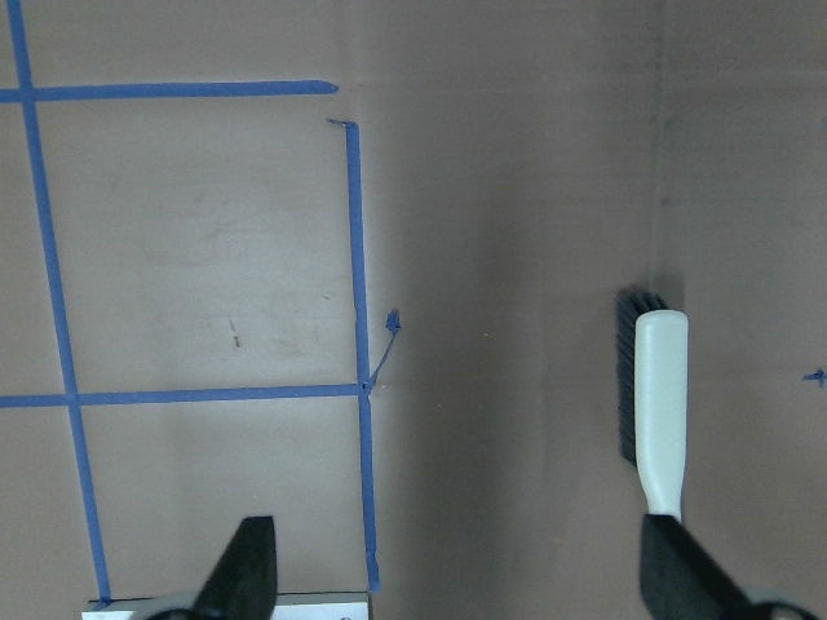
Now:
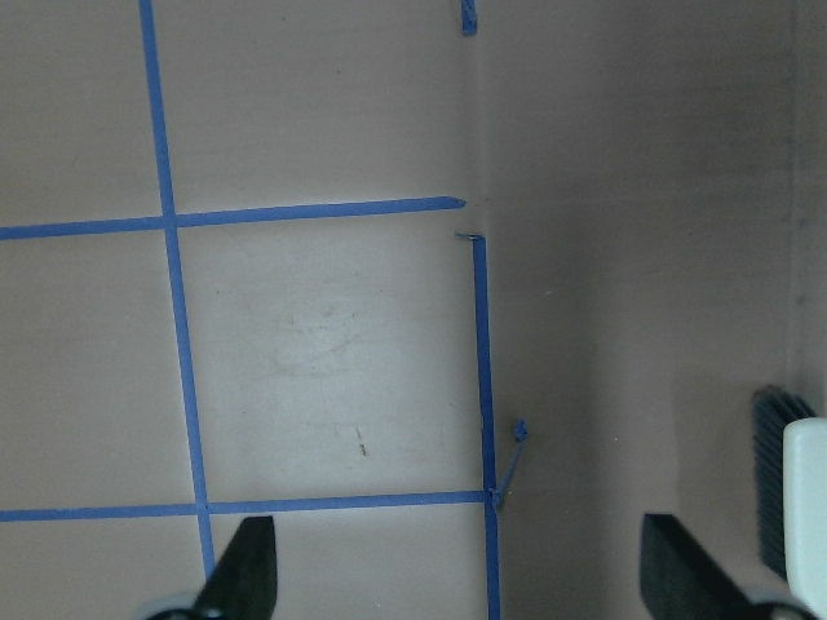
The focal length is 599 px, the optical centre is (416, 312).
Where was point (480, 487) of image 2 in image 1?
[354, 381]
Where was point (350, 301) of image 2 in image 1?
[221, 188]
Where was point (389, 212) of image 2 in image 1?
[260, 95]
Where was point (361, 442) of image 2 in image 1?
[234, 334]
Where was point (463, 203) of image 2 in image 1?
[335, 88]
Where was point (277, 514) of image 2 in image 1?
[150, 406]
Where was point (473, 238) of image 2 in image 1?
[346, 125]
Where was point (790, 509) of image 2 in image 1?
[639, 397]
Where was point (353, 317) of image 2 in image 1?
[224, 204]
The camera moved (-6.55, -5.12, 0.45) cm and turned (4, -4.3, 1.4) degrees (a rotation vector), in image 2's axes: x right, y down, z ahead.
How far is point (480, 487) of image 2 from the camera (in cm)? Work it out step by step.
Same point in image 1: (354, 381)
Lens distortion: small
Corrected for the turn = (354, 381) rotated by (-4, 4.3, -1.4) degrees = (401, 424)
Disparity in x = 401 − 480 = -79 px
Pixels from centre = 401 − 416 = -15 px
Depth = (focal length × move right − pixels from centre × move ahead) / disparity = (599 × (-6.55) − (-15) × 0.45) / (-79) = (-3923.45 − (-6.75)) / (-79) = -3916.7 / (-79) = 49.6 cm
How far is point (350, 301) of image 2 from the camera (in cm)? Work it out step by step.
Same point in image 1: (221, 188)
Lens distortion: small
Corrected for the turn = (221, 188) rotated by (-4, 4.3, -1.4) degrees = (269, 237)
Disparity in x = 269 − 350 = -81 px
Pixels from centre = 269 − 416 = -147 px
Depth = (focal length × move right − pixels from centre × move ahead) / disparity = (599 × (-6.55) − (-147) × 0.45) / (-81) = (-3923.45 − (-66.15)) / (-81) = -3857.3 / (-81) = 47.6 cm
